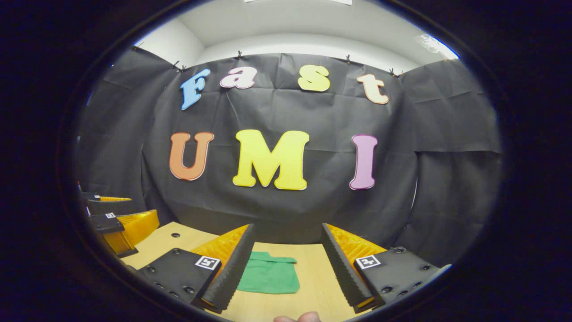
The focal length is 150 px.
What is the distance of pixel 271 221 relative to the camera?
64.2cm

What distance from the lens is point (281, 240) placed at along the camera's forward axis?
64.9 centimetres

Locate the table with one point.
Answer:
[313, 286]

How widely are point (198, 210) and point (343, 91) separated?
112.7cm

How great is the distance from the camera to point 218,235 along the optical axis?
64.1 cm

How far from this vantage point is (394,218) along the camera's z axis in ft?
2.020

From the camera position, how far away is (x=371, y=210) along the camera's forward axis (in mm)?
631

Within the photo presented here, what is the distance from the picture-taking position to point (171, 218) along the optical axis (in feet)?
2.052

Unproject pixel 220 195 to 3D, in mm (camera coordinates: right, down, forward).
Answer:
(-323, 172, 644)

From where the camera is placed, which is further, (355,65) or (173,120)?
(355,65)

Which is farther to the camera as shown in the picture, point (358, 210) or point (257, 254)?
point (358, 210)

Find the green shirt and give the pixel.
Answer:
[269, 277]

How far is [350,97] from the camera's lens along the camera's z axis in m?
0.703

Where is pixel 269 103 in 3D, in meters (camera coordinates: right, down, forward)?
(-0.088, -0.363, 0.696)

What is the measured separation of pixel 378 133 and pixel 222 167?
2.772 ft

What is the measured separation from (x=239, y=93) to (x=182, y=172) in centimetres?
59.3

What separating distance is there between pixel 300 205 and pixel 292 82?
759 mm

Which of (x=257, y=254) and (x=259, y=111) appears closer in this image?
(x=257, y=254)

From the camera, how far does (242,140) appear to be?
0.674 m
